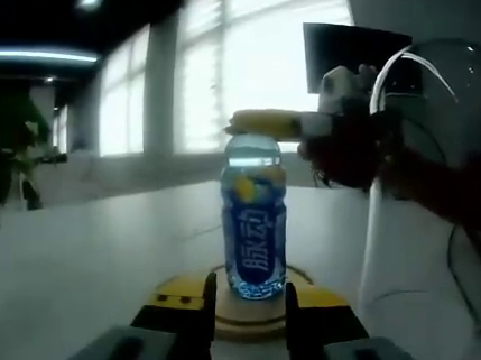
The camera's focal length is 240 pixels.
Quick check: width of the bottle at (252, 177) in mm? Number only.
66
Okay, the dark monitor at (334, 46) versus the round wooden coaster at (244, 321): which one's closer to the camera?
round wooden coaster
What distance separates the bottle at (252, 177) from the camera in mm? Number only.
228
